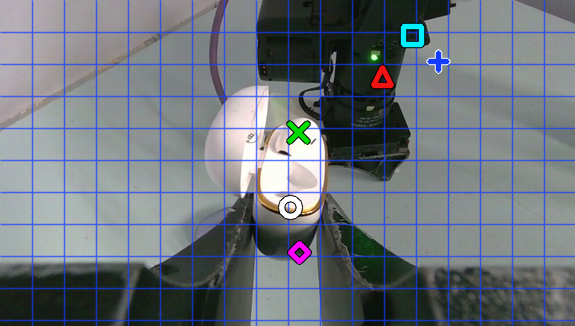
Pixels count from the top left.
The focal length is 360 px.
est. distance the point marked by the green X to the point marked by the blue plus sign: 528 mm
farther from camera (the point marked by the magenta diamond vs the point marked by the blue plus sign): the point marked by the blue plus sign
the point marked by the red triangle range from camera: 297 mm
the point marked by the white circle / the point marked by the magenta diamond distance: 21 mm
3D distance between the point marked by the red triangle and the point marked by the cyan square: 39 mm
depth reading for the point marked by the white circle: 108 mm
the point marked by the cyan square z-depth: 280 mm
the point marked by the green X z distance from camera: 128 mm
